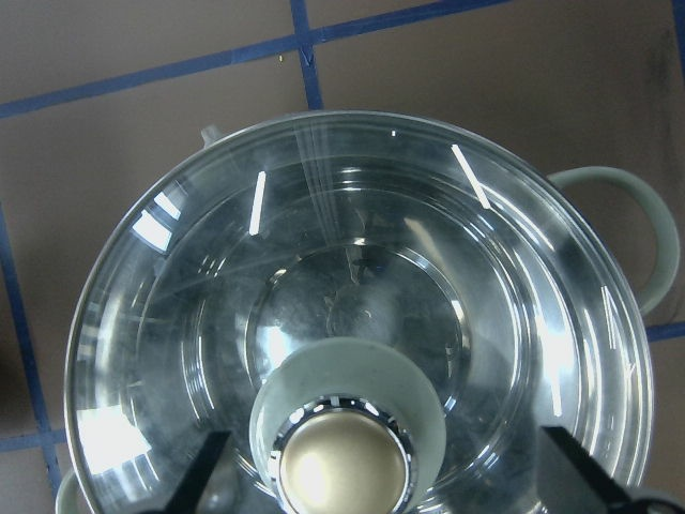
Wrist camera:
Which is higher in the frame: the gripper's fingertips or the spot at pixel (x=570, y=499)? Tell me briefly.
The gripper's fingertips are higher in the frame.
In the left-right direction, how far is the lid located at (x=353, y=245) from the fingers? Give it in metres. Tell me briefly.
Around 0.007 m to the left.
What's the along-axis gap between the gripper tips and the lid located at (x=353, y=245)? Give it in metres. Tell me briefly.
0.139 m.
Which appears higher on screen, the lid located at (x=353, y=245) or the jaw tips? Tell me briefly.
In the picture, the lid located at (x=353, y=245) appears higher than the jaw tips.
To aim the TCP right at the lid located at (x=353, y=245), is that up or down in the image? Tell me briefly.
Up.
